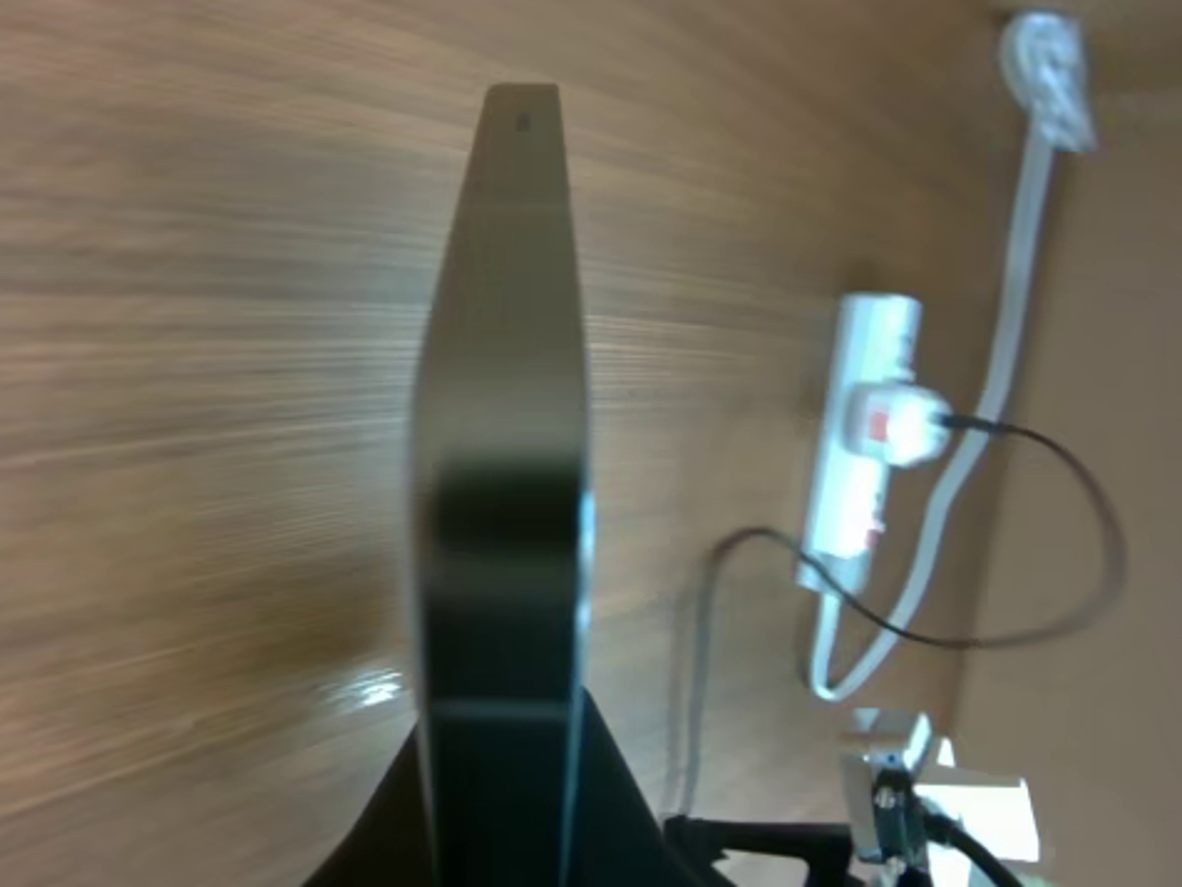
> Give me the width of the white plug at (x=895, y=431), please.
The breadth of the white plug at (x=895, y=431) is about 2.4 inches.
